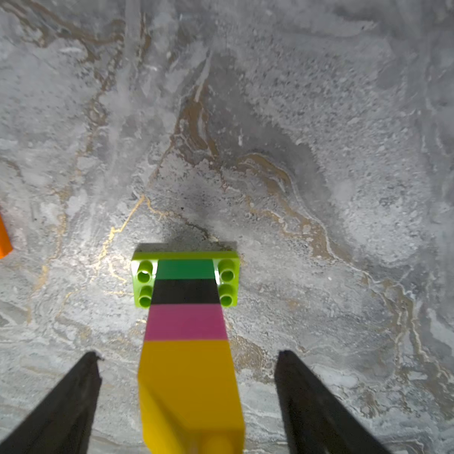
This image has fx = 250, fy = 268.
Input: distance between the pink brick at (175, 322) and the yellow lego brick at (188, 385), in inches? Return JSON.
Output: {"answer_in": 0.9}
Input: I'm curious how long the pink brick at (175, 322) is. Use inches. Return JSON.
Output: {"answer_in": 1.2}
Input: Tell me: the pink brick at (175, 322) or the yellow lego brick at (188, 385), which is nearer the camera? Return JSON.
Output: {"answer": "yellow lego brick"}
